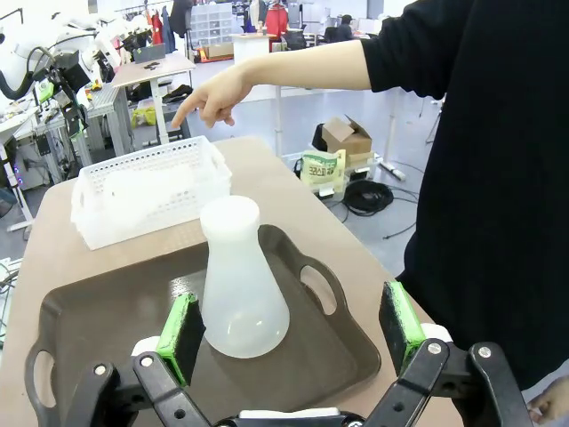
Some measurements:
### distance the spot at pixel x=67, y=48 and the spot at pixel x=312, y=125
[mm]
3086 millimetres

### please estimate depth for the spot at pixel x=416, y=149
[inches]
114.2 inches

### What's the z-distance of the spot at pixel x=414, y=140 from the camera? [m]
3.073 metres

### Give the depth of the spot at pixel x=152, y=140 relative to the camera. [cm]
307.9 centimetres

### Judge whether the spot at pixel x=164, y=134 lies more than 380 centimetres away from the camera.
No

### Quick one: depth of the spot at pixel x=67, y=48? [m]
0.430 metres

